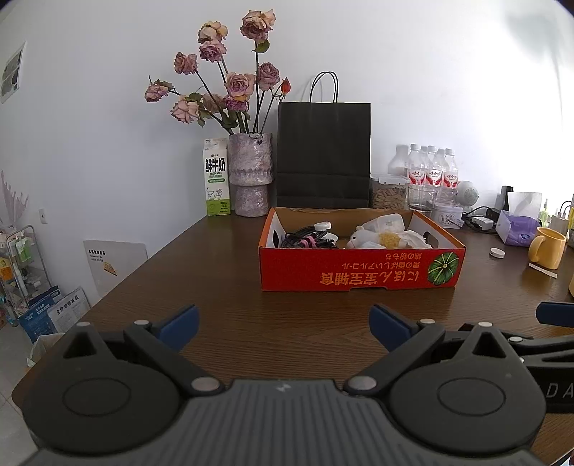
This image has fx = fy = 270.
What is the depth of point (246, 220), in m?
0.74
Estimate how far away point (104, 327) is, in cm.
29.9
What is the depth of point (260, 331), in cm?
31.5
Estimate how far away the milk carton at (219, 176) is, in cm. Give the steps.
True size: about 7.2 cm
Opposite edges: (204, 177), (228, 176)
Apparent size = sqrt((228 - 204)^2 + (177 - 176)^2) = 24 px
Depth = focal length * true size / apparent size = 270 * 7.2 / 24 = 81.0 cm
